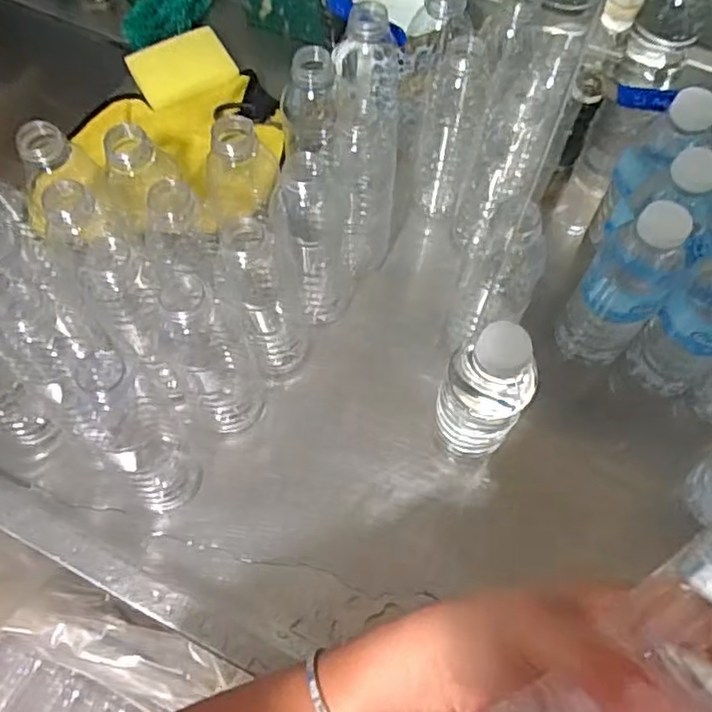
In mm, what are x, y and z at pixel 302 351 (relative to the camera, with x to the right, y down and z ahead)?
(-45, -4, 565)

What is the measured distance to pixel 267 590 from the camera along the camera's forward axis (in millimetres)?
485

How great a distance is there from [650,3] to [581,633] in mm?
502

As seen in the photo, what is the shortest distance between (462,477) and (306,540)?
132mm

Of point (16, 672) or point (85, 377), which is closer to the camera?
point (85, 377)

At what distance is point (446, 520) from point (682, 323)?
0.736 ft

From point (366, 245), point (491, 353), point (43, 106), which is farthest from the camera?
point (43, 106)

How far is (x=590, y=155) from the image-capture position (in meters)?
0.666

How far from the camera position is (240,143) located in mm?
470

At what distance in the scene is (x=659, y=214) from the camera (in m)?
0.426

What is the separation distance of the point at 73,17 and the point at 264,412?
1.899ft

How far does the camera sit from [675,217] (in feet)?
1.396

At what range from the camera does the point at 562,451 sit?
1.739 feet

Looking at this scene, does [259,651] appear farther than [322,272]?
No

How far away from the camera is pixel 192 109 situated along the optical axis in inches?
26.84

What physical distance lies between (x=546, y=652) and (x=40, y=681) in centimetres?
76.0

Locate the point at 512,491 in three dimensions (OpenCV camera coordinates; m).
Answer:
(0.122, 0.106, 0.520)

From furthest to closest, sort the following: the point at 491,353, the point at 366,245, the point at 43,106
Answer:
the point at 43,106 > the point at 366,245 > the point at 491,353

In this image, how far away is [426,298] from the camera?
2.440 feet

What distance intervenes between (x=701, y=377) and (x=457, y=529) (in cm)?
22.6

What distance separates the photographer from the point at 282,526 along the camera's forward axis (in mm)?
511

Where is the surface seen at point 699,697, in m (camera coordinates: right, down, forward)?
(0.123, 0.122, 0.239)

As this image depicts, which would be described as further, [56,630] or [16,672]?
[16,672]
